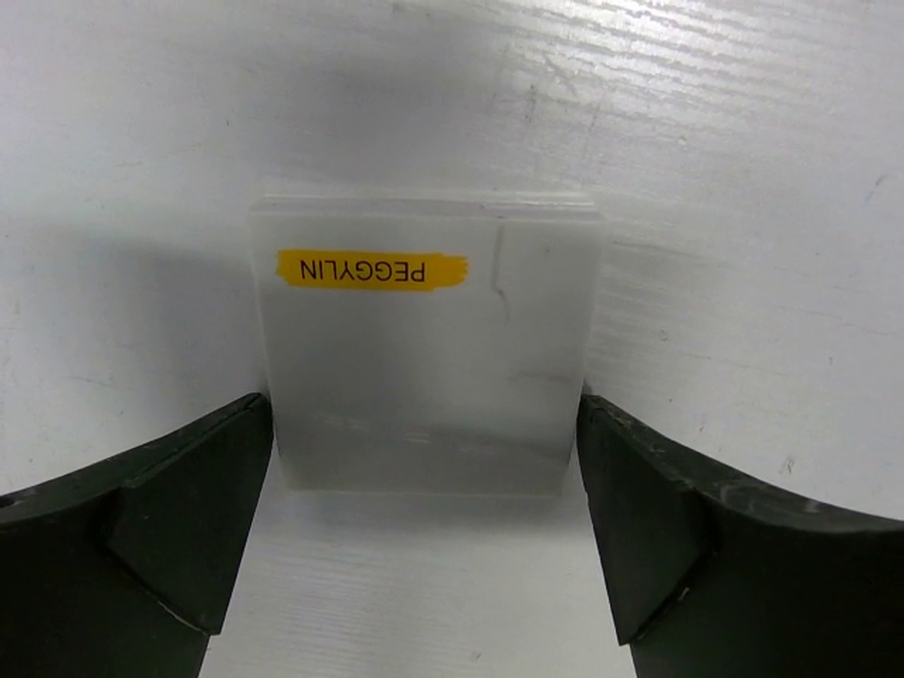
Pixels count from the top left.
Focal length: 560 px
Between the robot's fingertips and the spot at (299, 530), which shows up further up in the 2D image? the robot's fingertips
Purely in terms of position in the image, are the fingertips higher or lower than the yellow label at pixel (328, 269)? lower
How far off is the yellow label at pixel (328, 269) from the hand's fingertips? around 49 mm
